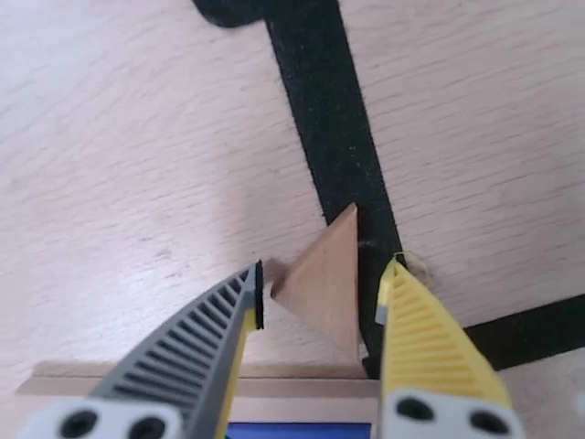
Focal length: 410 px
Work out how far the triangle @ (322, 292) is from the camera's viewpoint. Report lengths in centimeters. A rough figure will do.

11

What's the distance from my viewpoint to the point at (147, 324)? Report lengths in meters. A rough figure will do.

0.13

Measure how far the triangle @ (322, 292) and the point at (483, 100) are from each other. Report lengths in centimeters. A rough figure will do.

6

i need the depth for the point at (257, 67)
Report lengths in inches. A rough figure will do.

4

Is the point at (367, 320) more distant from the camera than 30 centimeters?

No

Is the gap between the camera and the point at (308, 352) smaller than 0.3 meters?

Yes

